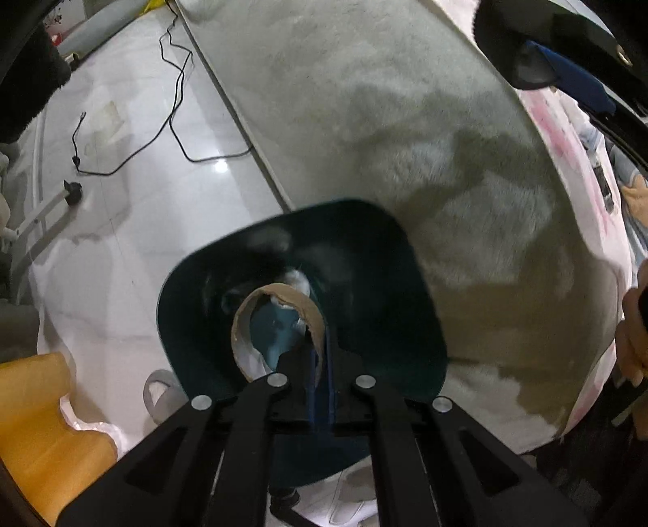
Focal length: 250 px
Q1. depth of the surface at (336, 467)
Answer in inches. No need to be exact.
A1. 7 in

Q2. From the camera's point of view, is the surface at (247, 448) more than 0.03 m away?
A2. yep

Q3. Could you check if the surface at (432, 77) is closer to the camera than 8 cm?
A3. nope

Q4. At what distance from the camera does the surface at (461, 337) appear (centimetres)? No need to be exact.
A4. 19 cm

